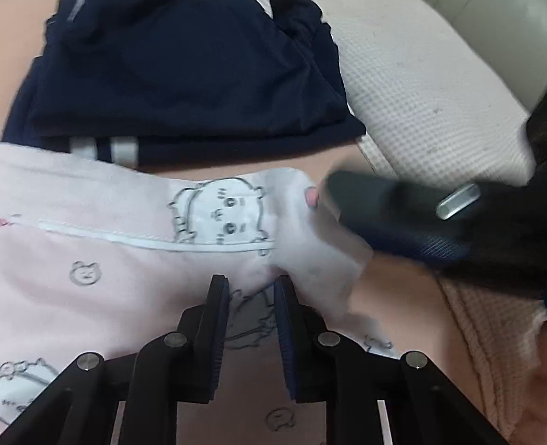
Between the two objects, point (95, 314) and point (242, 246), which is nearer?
point (95, 314)

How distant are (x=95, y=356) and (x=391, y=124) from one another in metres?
0.226

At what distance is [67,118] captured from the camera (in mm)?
101

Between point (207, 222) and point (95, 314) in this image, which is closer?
point (95, 314)

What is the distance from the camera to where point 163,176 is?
13.6 centimetres

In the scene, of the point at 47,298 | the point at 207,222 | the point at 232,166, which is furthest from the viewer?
the point at 232,166

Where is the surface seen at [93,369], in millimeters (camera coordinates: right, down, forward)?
(-49, 42, 61)

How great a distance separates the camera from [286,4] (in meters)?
0.184

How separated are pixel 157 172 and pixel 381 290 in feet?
0.454

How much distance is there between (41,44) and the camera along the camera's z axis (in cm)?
14.2

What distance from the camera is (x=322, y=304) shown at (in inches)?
5.07

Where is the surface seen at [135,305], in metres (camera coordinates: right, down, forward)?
(-0.053, 0.033, 0.100)

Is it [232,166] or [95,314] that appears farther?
[232,166]

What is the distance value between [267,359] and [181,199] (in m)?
0.080

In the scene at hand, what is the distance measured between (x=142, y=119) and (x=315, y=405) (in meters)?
0.154

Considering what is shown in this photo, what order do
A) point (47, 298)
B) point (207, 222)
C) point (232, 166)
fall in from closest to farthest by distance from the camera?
1. point (47, 298)
2. point (207, 222)
3. point (232, 166)

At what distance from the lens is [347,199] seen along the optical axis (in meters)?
0.099

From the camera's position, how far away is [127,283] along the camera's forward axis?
10.2 centimetres

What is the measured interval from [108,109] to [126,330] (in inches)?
3.83

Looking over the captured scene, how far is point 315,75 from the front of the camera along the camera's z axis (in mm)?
177

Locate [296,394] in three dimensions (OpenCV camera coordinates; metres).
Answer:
(0.007, 0.046, 0.068)

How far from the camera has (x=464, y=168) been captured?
19.0 cm

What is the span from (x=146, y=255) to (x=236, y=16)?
0.162m
